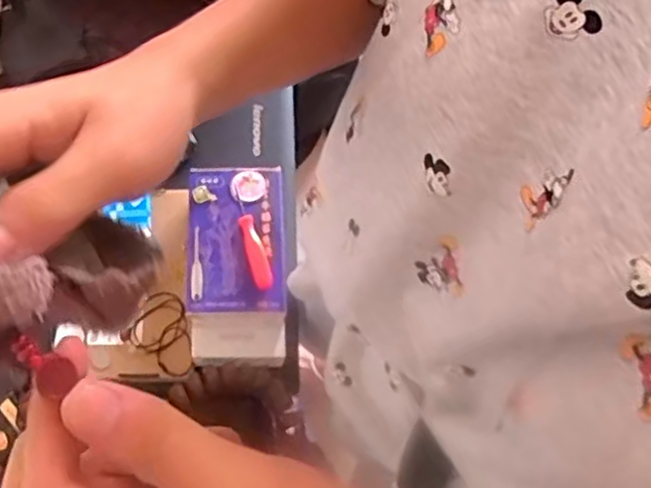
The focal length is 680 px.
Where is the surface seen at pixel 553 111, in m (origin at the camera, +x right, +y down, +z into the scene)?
(0.080, -0.049, 0.258)

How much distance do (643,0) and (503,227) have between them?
0.110 meters

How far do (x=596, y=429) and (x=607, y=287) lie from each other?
0.073 meters

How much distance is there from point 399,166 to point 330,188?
7.6cm

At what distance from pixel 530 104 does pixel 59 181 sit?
171mm

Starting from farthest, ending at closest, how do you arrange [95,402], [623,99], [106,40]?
1. [106,40]
2. [623,99]
3. [95,402]

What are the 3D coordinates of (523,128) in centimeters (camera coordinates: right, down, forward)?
(7.3, -4.5, 27.0)

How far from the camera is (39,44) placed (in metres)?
0.800

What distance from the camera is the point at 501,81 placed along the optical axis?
264 mm

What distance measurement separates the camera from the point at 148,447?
0.657 ft

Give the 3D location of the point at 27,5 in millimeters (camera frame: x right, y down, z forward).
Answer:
(-394, -315, 832)

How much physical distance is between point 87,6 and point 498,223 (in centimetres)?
72.7

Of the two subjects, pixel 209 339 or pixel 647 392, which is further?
pixel 209 339

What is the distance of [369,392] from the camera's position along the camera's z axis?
20.38 inches

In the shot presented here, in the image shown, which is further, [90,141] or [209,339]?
[209,339]

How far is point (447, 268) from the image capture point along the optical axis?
339 millimetres

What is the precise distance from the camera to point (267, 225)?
0.659 meters

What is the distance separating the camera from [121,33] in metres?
0.837

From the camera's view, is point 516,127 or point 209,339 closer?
point 516,127

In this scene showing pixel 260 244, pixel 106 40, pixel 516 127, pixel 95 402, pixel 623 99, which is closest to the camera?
pixel 95 402

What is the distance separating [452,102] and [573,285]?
0.086 m

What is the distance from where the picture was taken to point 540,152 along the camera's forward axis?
271 millimetres

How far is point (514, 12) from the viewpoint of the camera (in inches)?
9.82
